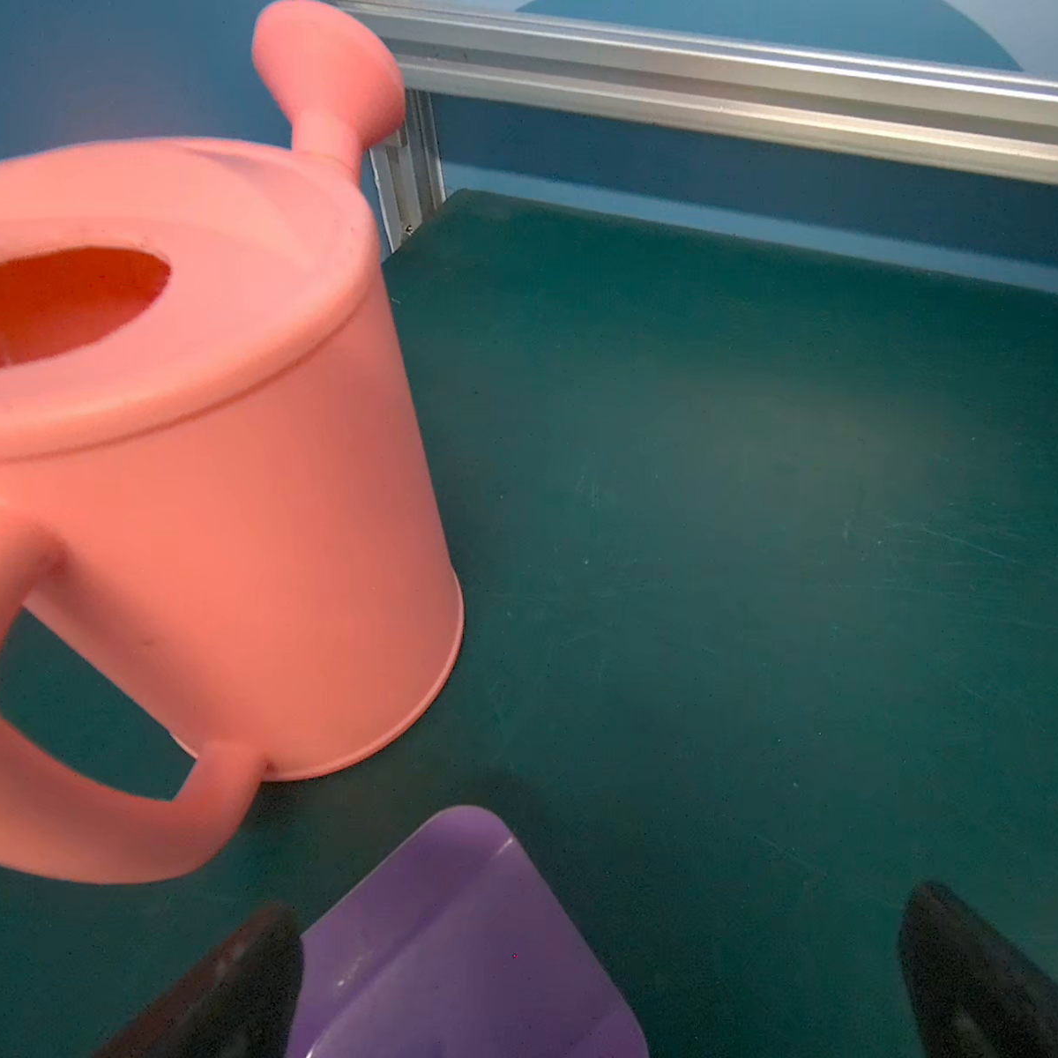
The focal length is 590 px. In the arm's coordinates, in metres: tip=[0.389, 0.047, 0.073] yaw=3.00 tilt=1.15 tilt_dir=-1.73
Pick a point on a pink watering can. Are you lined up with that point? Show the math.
Pink watering can: pixel (140, 477)
Spot straight below the gripper: (576, 965)
Error right in the image ≈ -0.067 m
Error up in the image ≈ 0.046 m
Image right, in the arm's axes = (cos(yaw), sin(yaw)) = (cos(3.00), sin(3.00)) = (-0.990, 0.141)
Image up, in the arm's axes = (-sin(yaw), cos(yaw)) = (-0.141, -0.990)
Move = error right × image right + error up × image up = -0.067 × (-0.990, 0.141) + 0.046 × (-0.141, -0.990) = (0.060, -0.055) m
Goal = tip + move = (0.389, 0.047) + (0.060, -0.055) = (0.449, -0.008) m
Length of the move = √(0.060² + (-0.055)²) = 0.081 m
Lined up (within 0.02 m)? 0.081 ≥ 0.02, so no
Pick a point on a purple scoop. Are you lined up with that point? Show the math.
Purple scoop: pixel (462, 935)
Spot straight below the gripper: (576, 965)
Error right in the image ≈ -0.025 m
Error up in the image ≈ 0.006 m
Image right, in the arm's axes = (cos(yaw), sin(yaw)) = (cos(3.00), sin(3.00)) = (-0.990, 0.141)
Image up, in the arm's axes = (-sin(yaw), cos(yaw)) = (-0.141, -0.990)
Move = error right × image right + error up × image up = -0.025 × (-0.990, 0.141) + 0.006 × (-0.141, -0.990) = (0.024, -0.009) m
Goal = tip + move = (0.389, 0.047) + (0.024, -0.009) = (0.413, 0.038) m
Length of the move = √(0.024² + (-0.009)²) = 0.026 m
Lined up (within 0.02 m)? 0.026 ≥ 0.02, so no
